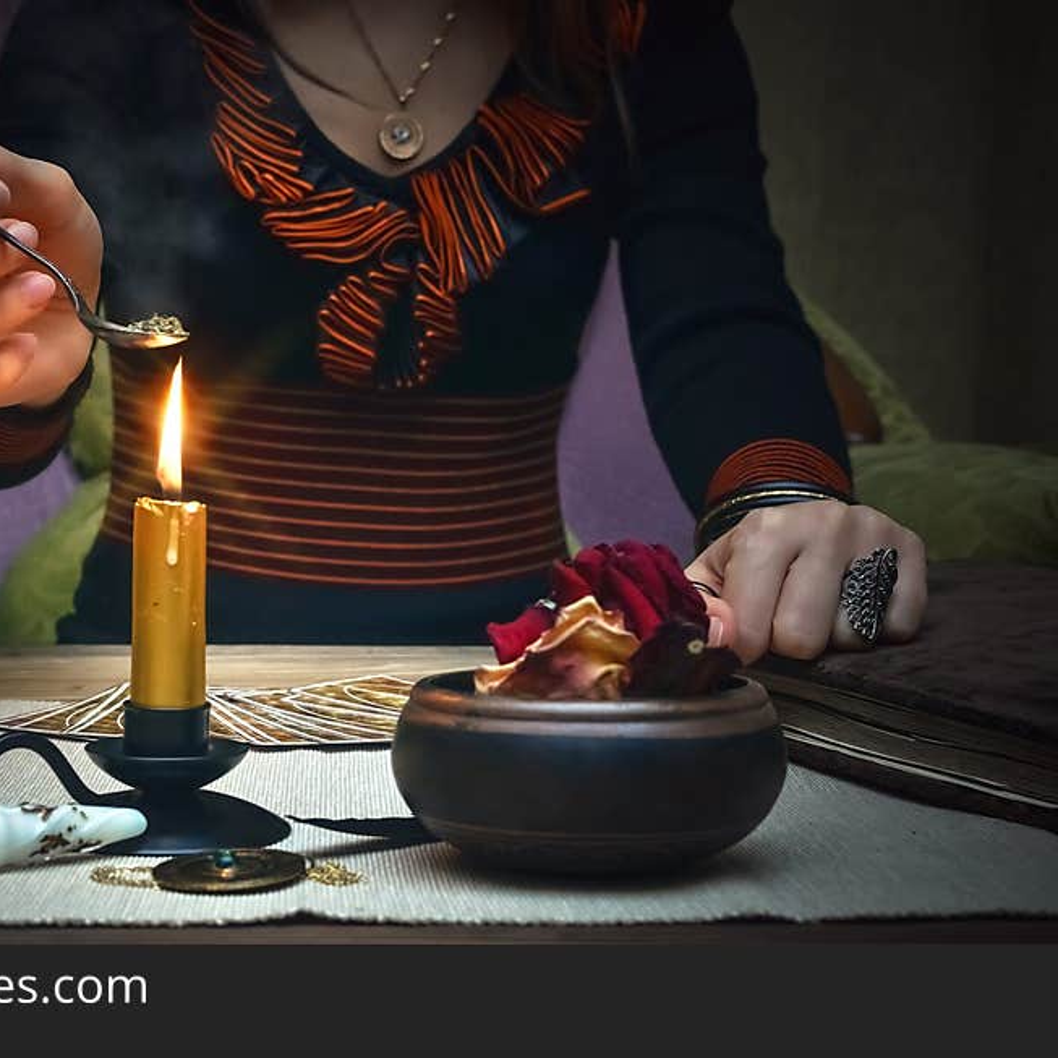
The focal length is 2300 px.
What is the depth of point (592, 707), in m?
0.70
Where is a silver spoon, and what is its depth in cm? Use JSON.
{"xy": [76, 297], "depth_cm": 85.9}
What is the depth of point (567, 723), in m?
0.70
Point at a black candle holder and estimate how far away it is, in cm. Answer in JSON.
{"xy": [153, 781], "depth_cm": 74.4}
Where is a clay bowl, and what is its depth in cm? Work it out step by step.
Pixel: (587, 776)
Edge pixels: (396, 770), (784, 776)
Apparent size = √((784 − 396)² + (776 − 770)²) = 388 px
Physical size ≈ 12.0 cm
Depth = focal length × physical size / apparent size = 2300 × 12.0 / 388 = 71.1 cm
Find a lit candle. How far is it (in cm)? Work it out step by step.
Pixel: (170, 580)
Edge pixels: (167, 707), (177, 363)
Apparent size = √((177 − 167)² + (707 − 363)²) = 344 px
Physical size ≈ 11.0 cm
Depth = focal length × physical size / apparent size = 2300 × 11.0 / 344 = 73.5 cm
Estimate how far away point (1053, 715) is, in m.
0.80
